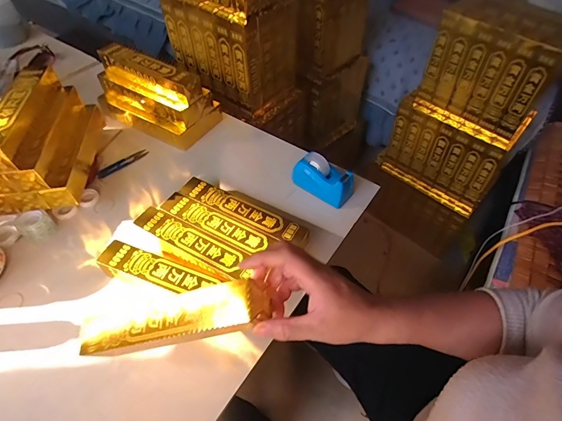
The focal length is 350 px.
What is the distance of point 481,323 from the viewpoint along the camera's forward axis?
0.36m

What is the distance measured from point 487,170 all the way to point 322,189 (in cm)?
53.2

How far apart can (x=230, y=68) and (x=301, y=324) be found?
65.4cm

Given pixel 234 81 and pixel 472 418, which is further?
pixel 234 81

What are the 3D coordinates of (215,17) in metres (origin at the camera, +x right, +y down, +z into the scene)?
(-0.135, -0.406, 0.743)

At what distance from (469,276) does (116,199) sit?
0.84 metres

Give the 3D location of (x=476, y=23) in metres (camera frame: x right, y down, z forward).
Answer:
(0.433, -0.415, 0.737)

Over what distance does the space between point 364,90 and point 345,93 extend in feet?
0.22

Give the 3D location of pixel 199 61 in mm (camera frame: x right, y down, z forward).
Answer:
(-195, -364, 867)

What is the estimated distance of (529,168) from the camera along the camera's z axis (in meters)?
0.95

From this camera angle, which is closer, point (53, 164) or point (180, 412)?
point (180, 412)

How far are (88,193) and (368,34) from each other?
2.904 ft

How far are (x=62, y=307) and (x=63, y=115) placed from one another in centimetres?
33.6

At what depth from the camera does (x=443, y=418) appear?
278mm

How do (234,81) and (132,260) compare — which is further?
(234,81)

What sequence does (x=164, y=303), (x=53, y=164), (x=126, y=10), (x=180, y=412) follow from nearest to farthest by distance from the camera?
(x=180, y=412)
(x=164, y=303)
(x=53, y=164)
(x=126, y=10)

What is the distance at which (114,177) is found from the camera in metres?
0.69

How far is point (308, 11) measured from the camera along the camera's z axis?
2.827ft

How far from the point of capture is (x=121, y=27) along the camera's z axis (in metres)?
1.61

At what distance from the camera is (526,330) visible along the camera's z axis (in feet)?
1.16

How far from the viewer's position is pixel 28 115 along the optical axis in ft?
1.90

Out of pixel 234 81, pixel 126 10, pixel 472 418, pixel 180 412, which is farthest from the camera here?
pixel 126 10

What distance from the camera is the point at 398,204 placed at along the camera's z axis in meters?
1.15
